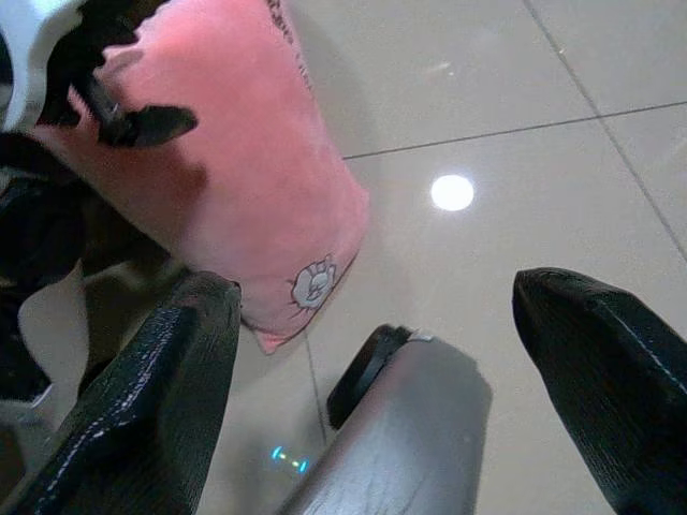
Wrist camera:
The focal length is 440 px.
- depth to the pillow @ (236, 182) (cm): 35.4
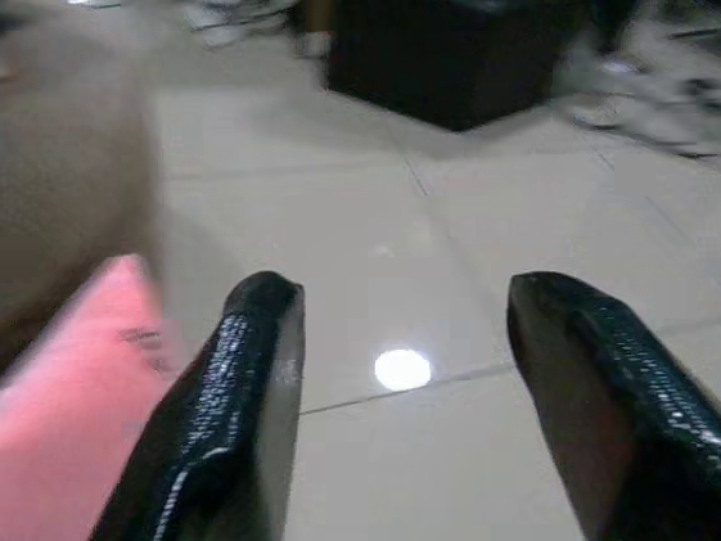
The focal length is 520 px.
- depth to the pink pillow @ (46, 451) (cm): 33.4
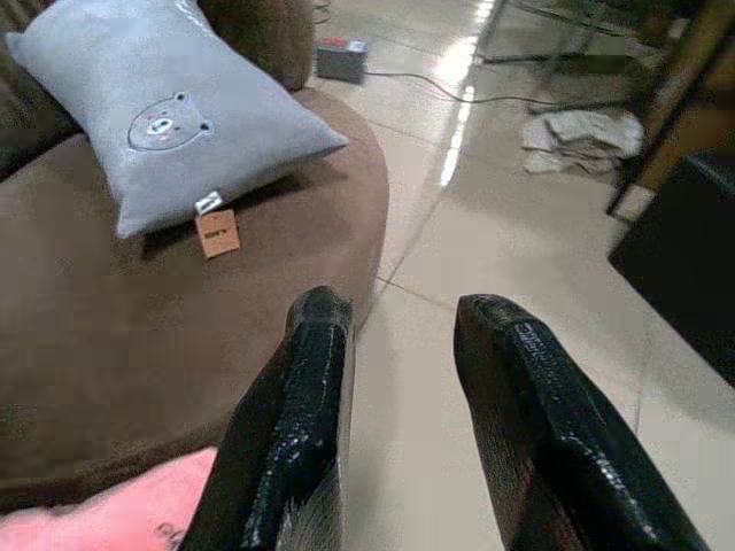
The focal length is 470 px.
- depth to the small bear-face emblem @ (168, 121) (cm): 46.9
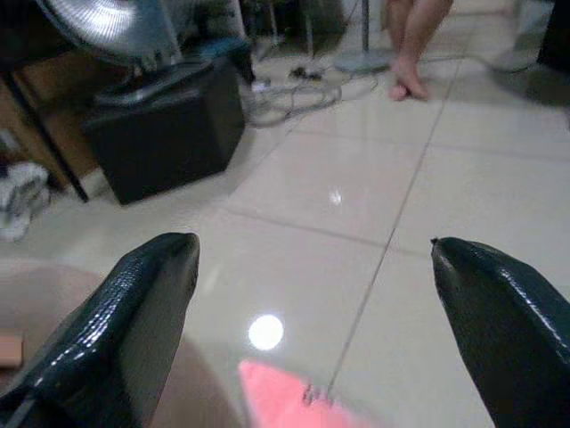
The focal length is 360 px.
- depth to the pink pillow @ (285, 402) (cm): 34.3
